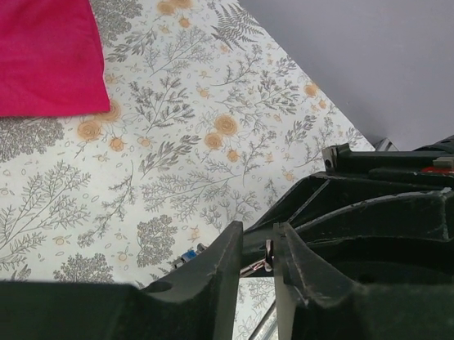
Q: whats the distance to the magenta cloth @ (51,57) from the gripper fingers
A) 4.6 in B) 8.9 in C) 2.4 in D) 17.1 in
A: D)
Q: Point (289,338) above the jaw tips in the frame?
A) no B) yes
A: A)
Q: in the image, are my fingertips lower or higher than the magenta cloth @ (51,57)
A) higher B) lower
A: B)
